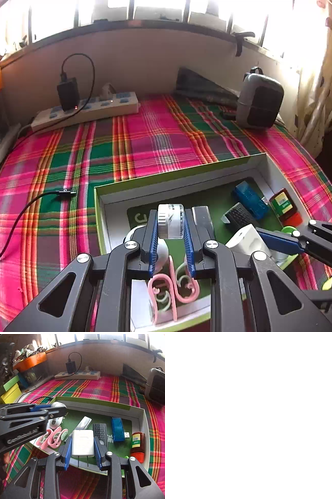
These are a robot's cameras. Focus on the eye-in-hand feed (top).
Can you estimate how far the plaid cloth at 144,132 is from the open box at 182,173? 0.134 m.
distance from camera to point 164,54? 0.339 m.
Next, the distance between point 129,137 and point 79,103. 0.175 m.
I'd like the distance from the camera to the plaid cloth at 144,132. 0.278 m.
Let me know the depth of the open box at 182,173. 0.178 m.
